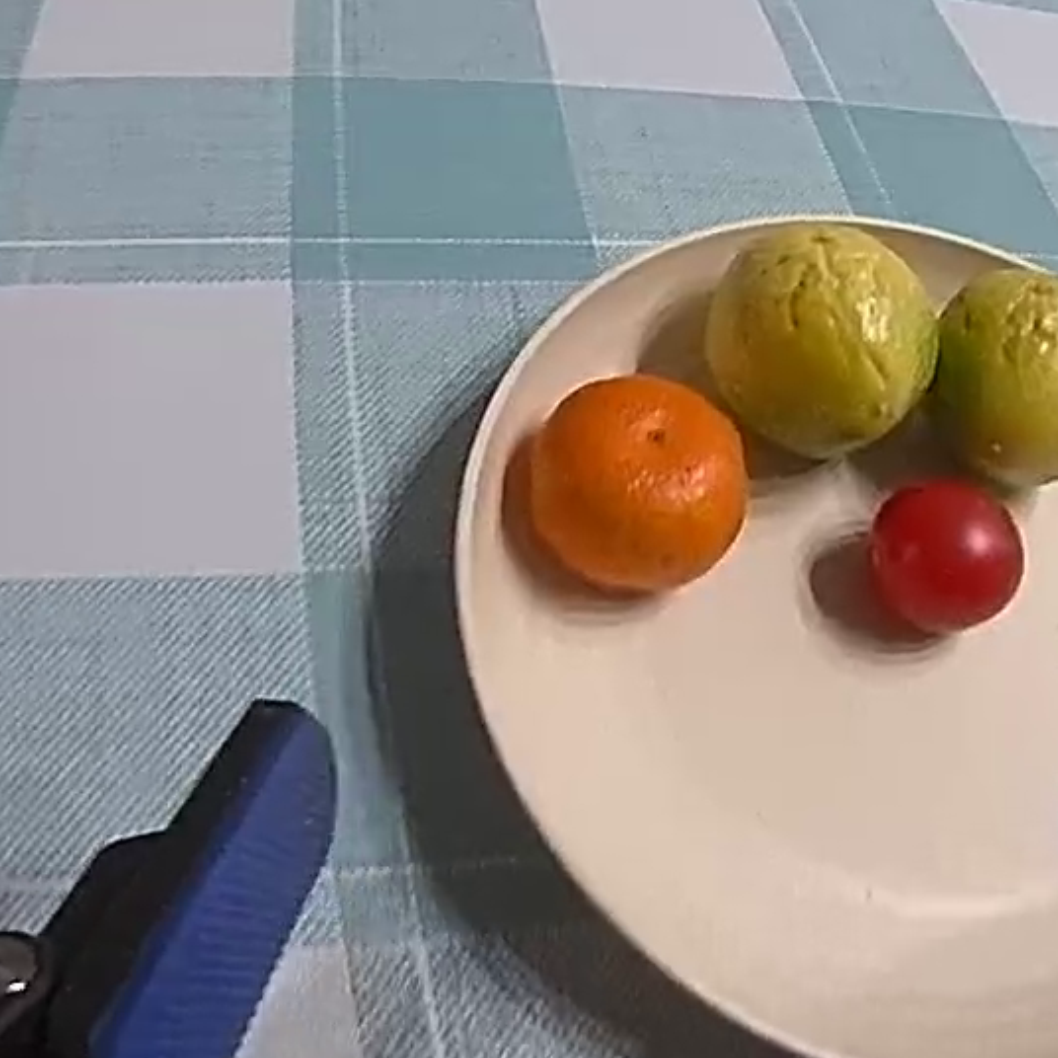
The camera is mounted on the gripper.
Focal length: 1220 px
To place the tomato at (938,537) at the cream plate at (818,814), would a person move it down or up in the picture?
=> down
Can you tell me if the tomato at (938,537) is too wide for a gripper that opens to 50 mm? Write 1 for yes and 0 for no.
=> 0
Centring the cream plate at (818,814) horizontally in the frame: does it need to travel right or left?
=> left
